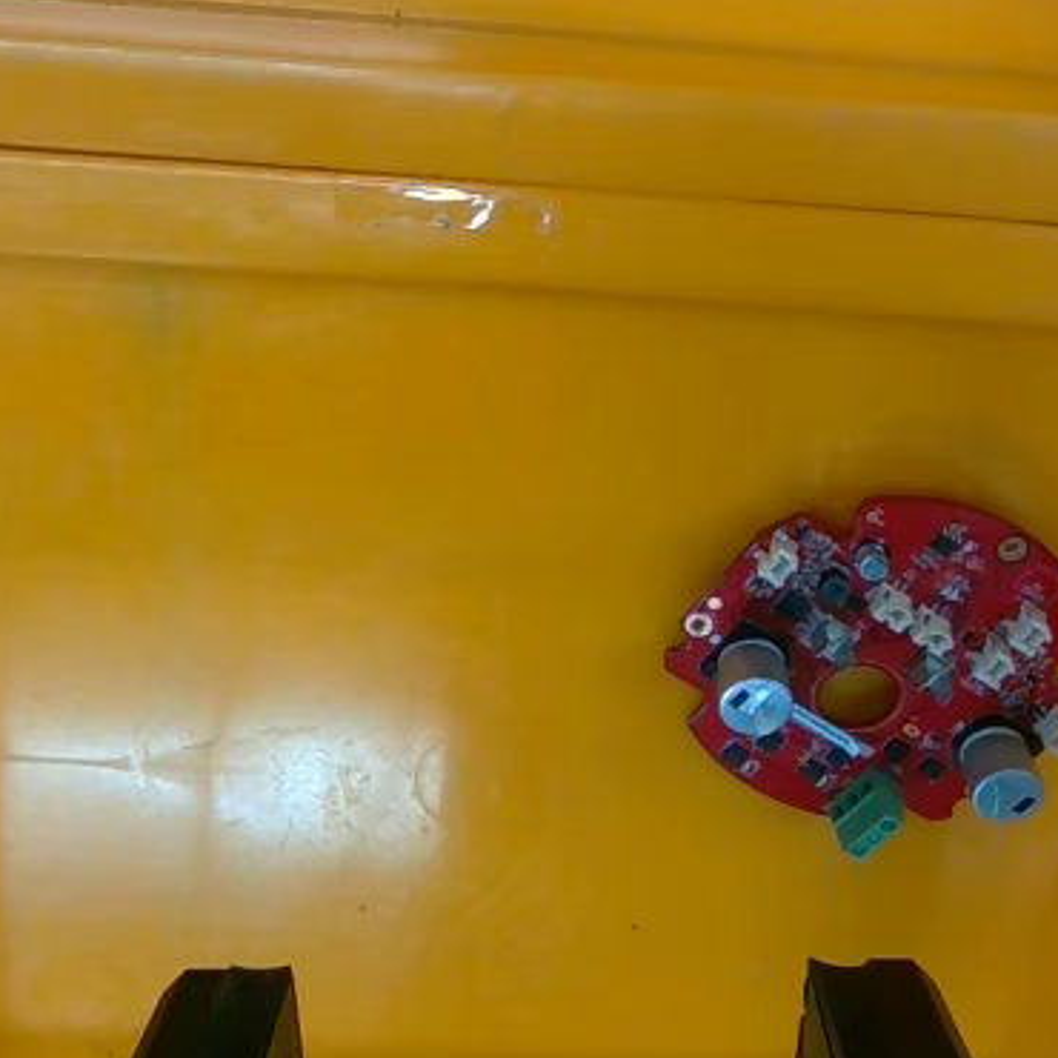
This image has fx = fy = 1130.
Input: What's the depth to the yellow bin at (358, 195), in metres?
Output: ~0.159 metres.
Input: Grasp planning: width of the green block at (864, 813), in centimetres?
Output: ~1.8 centimetres.
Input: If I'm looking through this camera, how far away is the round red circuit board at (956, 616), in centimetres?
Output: ~24.5 centimetres.
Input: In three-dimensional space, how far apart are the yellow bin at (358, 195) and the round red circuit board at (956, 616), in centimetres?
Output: ~16.0 centimetres.
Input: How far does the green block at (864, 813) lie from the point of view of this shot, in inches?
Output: ~10.3 inches.
